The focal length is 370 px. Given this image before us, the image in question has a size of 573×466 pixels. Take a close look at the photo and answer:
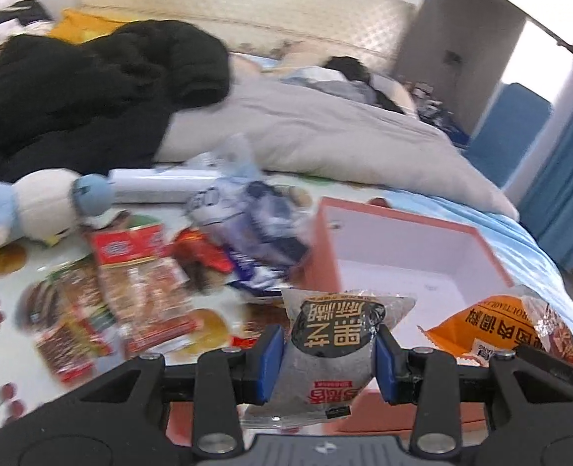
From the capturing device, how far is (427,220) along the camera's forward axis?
1.975 feet

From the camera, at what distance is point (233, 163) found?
2.327ft

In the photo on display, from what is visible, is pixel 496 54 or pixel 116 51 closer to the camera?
pixel 116 51

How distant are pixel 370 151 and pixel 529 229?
6.320 feet

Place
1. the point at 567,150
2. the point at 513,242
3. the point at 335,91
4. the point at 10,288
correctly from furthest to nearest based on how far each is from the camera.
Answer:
the point at 567,150
the point at 335,91
the point at 513,242
the point at 10,288

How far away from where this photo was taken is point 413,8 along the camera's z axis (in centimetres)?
172.4

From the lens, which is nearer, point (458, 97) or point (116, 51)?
point (116, 51)

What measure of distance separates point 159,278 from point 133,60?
56.3cm

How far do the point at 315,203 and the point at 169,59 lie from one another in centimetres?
49.2

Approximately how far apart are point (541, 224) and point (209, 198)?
2336 mm

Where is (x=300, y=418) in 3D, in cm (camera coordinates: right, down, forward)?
(0.4, 7.2, 13.2)

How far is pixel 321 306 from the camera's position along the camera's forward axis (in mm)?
142

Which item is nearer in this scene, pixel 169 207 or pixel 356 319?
pixel 356 319

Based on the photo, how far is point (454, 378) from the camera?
7.9 centimetres

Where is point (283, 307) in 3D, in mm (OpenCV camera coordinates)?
(-5, 105, 519)

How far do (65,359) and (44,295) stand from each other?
11.2cm

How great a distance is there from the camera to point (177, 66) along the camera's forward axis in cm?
76.6

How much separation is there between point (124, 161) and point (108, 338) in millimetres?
378

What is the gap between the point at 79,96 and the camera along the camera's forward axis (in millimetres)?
601

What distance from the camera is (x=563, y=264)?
1.91 metres

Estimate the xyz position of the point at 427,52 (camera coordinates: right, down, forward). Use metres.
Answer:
(0.806, -1.080, 1.896)

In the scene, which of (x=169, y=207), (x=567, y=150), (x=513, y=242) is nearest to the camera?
(x=169, y=207)

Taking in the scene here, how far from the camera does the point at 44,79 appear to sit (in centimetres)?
55.9
